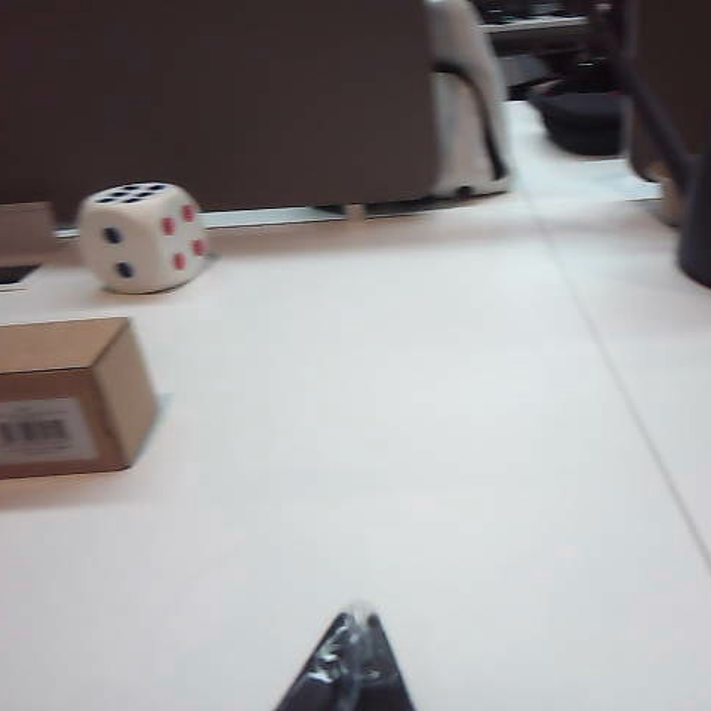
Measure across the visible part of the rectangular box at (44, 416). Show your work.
Actual size ≈ 9.0 cm
Edges: (38, 323), (49, 475)
Apparent size = √((49 − 38)² + (475 − 323)²) = 152 px
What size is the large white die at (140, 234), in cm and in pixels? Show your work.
Actual size ≈ 10.4 cm
Edges: (131, 184), (152, 291)
Apparent size = √((152 − 131)² + (291 − 184)²) = 109 px
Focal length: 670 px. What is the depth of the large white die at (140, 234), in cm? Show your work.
Depth = focal length × actual size ÷ apparent size = 670 × 10.4 ÷ 109 = 63.9 cm
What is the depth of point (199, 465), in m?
0.381
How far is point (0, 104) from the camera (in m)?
0.692
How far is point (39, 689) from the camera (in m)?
0.263
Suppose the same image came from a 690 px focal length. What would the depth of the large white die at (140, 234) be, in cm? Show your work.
Depth = focal length × actual size ÷ apparent size = 690 × 10.4 ÷ 109 = 65.8 cm
